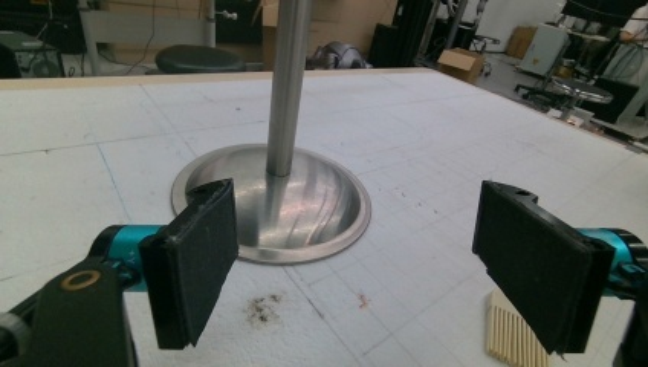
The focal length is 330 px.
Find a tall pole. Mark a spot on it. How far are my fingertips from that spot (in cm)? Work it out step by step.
Where the fingertips would meet: pixel (352, 205), depth ≈ 11.4 cm
Tall pole: pixel (294, 25), depth ≈ 19.2 cm
Ahead = object depth - fingertip depth = 19.2 - 11.4 = 7.8 cm
Right of the fingertips ≈ -2.7 cm
Down from the fingertips ≈ -9.9 cm
Total distance = sqrt(ahead^2 + right^2 + down^2) = sqrt(7.8^2 + (-2.7)^2 + (-9.9)^2) = 12.9 cm
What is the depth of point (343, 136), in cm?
36.8
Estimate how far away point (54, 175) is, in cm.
23.4
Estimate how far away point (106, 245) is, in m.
0.074
